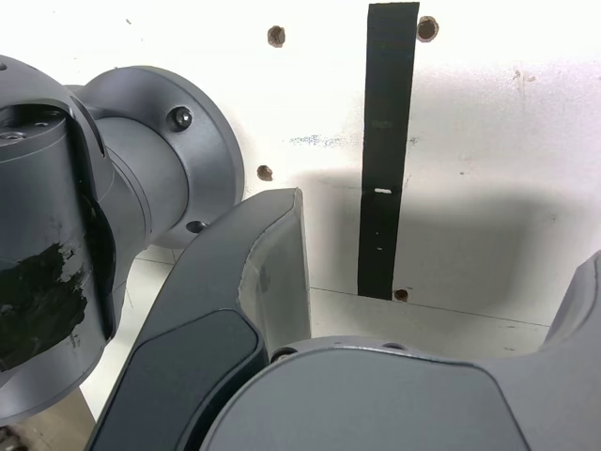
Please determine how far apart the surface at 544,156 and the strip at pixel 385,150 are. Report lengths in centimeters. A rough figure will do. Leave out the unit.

7

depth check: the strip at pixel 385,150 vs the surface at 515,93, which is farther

strip at pixel 385,150

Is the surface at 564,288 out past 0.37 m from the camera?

No.

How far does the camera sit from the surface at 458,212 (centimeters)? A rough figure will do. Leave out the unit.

18

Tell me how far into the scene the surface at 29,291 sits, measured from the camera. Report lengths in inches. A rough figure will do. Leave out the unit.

5

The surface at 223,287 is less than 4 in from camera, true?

Yes.

